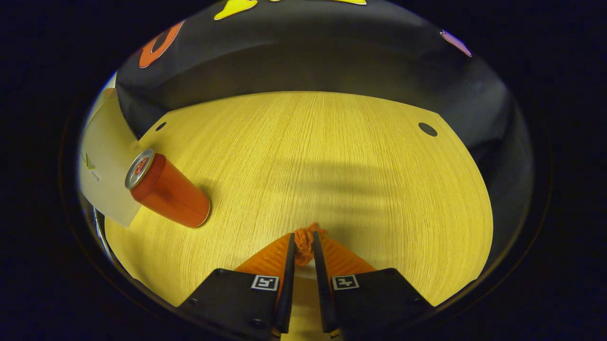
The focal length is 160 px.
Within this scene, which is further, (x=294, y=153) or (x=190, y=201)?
(x=294, y=153)

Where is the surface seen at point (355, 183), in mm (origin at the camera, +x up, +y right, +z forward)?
(-13, 65, 187)

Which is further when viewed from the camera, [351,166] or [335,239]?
[351,166]

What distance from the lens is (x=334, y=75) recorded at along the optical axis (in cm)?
29.7

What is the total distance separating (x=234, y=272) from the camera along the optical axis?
0.07 metres

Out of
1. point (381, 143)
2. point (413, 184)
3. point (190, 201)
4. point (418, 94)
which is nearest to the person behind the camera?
point (190, 201)

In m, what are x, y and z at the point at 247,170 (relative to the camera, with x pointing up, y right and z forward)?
(0.008, -0.082, 0.207)

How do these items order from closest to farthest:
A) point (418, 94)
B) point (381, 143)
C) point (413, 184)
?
point (413, 184) < point (381, 143) < point (418, 94)

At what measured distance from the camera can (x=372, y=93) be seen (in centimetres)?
33.0

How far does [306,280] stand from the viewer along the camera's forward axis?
0.12 metres

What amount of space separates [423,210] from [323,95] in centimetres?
36.1

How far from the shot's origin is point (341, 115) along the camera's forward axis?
283 mm

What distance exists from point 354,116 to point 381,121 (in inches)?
2.34

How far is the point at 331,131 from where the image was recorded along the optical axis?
25.0 cm

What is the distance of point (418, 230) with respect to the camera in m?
0.14

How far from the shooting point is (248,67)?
0.919 feet

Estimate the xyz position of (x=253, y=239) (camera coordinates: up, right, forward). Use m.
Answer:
(-0.082, -0.056, 0.149)

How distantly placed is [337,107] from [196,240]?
1.233 ft

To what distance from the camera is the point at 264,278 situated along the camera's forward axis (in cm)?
6.3

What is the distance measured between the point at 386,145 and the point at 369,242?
17.9 centimetres

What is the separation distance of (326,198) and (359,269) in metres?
0.11

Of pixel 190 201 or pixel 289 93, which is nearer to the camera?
pixel 190 201

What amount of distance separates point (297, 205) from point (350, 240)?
0.250ft
